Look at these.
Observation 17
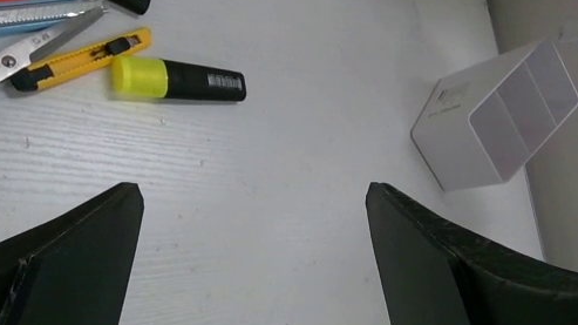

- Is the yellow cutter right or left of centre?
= left
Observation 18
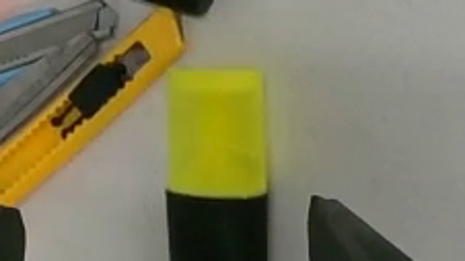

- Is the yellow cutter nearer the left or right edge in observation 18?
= left
